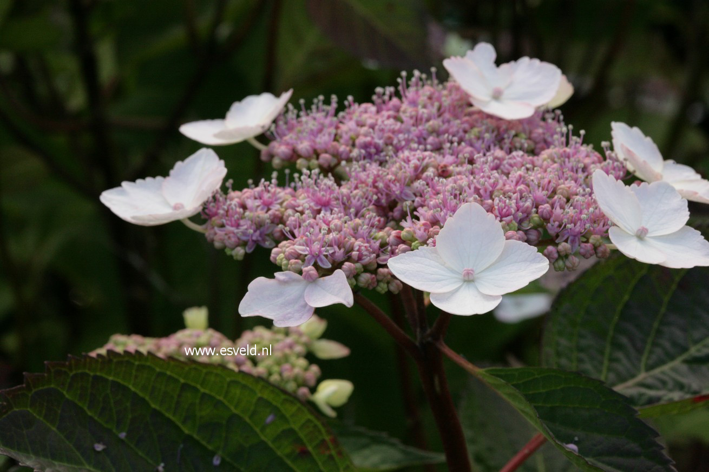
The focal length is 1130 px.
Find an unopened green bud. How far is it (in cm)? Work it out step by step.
Pixel: (332, 394)
Endpoints: (317, 405), (351, 382)
Size in the image = √((351 − 317)² + (405 − 382)²) = 41 px
Actual size ≈ 1.1 cm
Depth = focal length × actual size / size in the image = 1130 × 1.1 / 41 = 30.3 cm
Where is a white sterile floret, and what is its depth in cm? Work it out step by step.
Pixel: (470, 264)
Endpoints: (392, 271), (544, 257)
Size in the image = √((544 − 392)² + (271 − 257)²) = 153 px
Actual size ≈ 3.2 cm
Depth = focal length × actual size / size in the image = 1130 × 3.2 / 153 = 23.6 cm
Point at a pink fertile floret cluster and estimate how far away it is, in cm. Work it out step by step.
Pixel: (413, 184)
Endpoints: (205, 206), (622, 166)
Size in the image = √((622 − 205)² + (206 − 166)²) = 419 px
Actual size ≈ 9.8 cm
Depth = focal length × actual size / size in the image = 1130 × 9.8 / 419 = 26.4 cm
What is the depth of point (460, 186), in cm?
25.5
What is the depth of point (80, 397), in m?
0.254
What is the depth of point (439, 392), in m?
0.260
